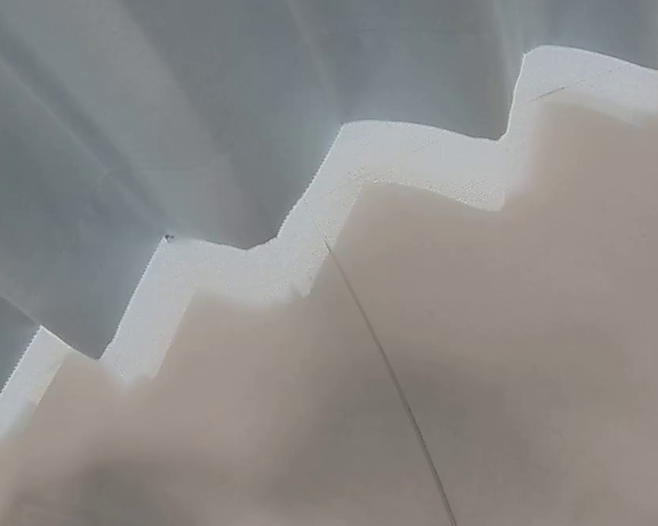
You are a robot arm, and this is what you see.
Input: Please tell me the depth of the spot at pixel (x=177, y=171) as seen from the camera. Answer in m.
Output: about 0.300 metres
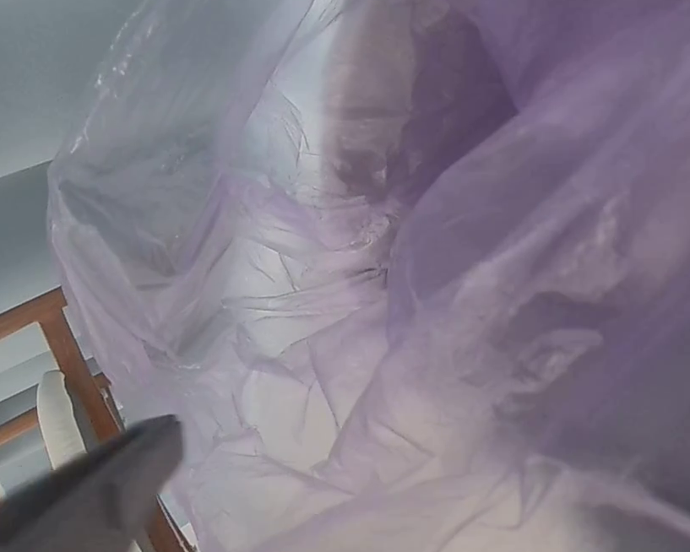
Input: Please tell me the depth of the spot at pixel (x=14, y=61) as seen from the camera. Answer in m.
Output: about 0.264 metres
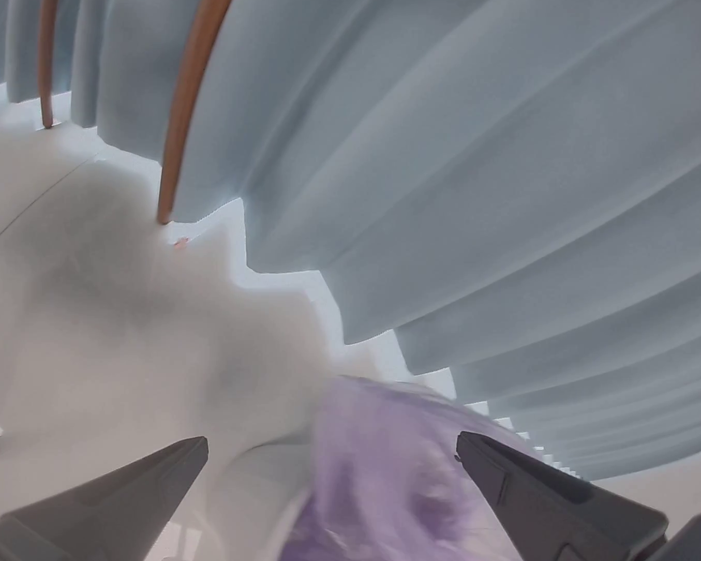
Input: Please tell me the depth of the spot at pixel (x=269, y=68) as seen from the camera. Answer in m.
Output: about 0.248 metres
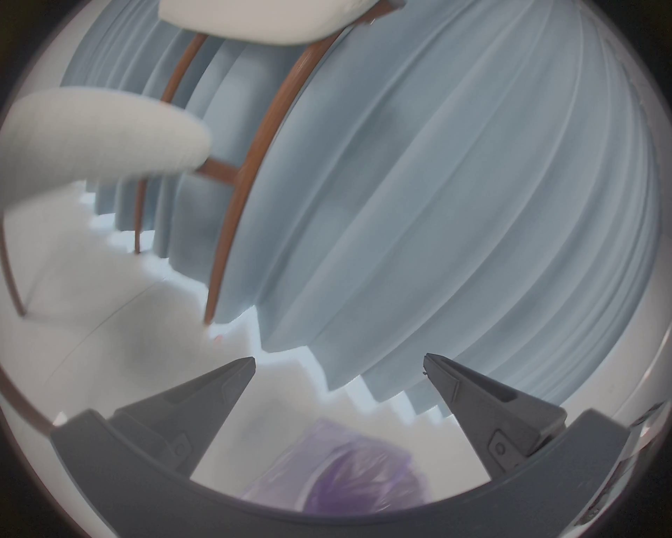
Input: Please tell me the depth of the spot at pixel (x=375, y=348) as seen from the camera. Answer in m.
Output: about 0.383 metres
